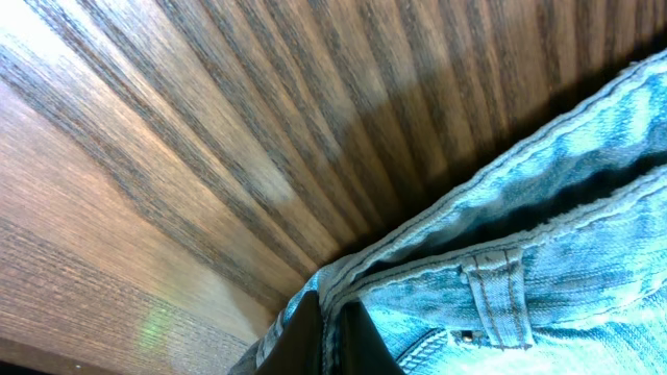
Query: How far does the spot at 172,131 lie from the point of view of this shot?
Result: 7.7 centimetres
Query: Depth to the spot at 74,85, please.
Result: 6.8 centimetres
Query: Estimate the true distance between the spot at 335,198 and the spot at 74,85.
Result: 6.4 centimetres
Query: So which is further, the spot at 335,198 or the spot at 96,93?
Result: the spot at 335,198
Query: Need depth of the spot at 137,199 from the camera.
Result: 8.9 centimetres
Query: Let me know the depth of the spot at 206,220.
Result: 9.6 centimetres
